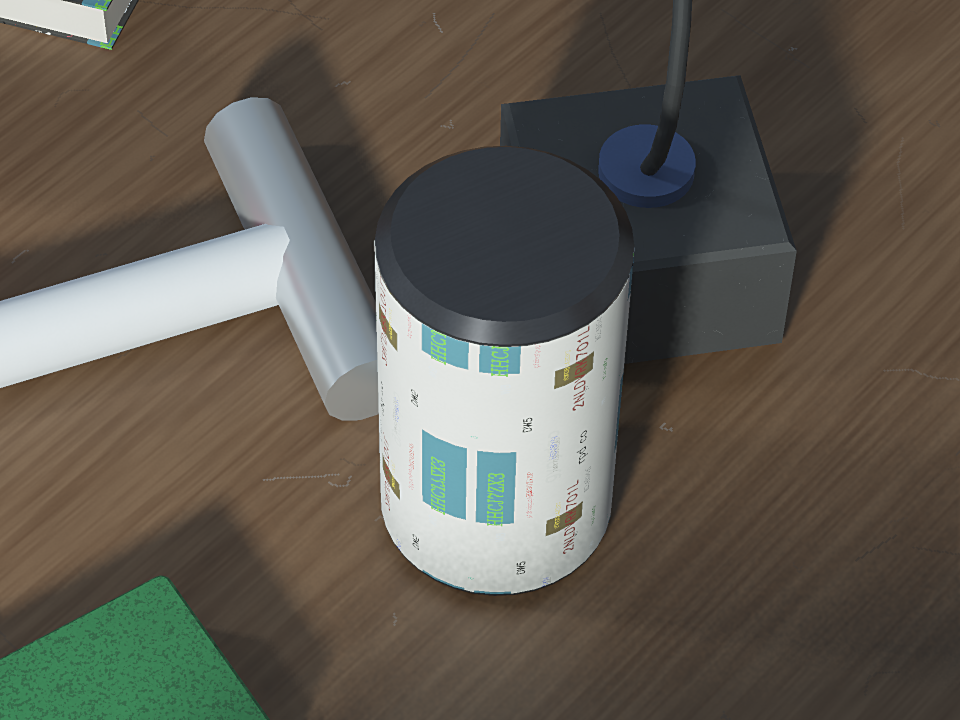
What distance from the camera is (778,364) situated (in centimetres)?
83.8

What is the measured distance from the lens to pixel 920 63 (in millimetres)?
915

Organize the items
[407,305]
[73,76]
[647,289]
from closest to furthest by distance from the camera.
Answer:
[407,305]
[647,289]
[73,76]

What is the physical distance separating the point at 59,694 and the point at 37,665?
0.44 inches

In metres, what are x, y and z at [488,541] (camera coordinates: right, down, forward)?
(0.002, 0.049, 0.760)

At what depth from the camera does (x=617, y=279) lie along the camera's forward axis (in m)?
0.70

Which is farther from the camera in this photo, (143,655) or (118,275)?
(118,275)

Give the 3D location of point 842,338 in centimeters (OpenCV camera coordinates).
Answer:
(10.9, -0.6, 84.4)

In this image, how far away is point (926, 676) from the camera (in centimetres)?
77.2

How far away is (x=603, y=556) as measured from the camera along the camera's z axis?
31.30 inches

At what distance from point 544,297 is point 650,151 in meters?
0.11

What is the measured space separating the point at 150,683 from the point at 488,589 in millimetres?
100

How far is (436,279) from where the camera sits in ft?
2.29

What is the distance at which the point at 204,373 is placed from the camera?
0.83 meters

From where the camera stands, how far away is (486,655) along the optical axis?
2.540ft

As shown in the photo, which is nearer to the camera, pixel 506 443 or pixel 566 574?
pixel 506 443

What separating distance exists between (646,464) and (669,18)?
7.16 inches
